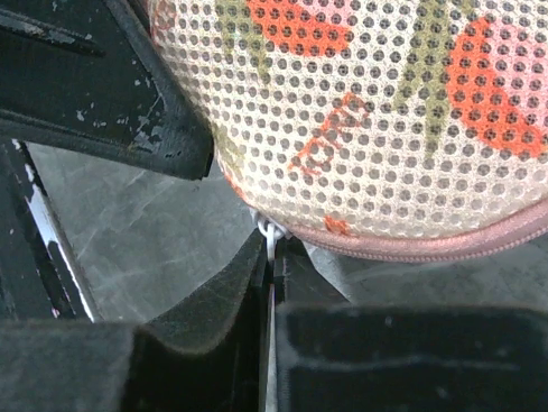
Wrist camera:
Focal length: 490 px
**Question:** Looking at this photo, what's the depth of the spot at 155,10?
**Answer:** around 4.6 inches

**Question:** Looking at this photo, is the spot at 504,154 farther from the camera than the spot at 96,294? True or false?
**Answer:** false

**Question:** Compute the depth of the spot at 2,218 in camera coordinates.
**Answer:** around 10.2 inches

**Question:** Is it the spot at 509,191 or the spot at 109,97 that's closer to the camera?
**Answer:** the spot at 509,191

**Question:** what is distance of the spot at 17,130 to the camera
**Answer:** around 4.4 inches

**Question:** What's the length of the vector from the spot at 109,97 to the spot at 2,218?
**Answer:** around 7.1 inches

**Question:** How distant is the spot at 96,294 from the spot at 155,10?
**Answer:** around 5.7 inches

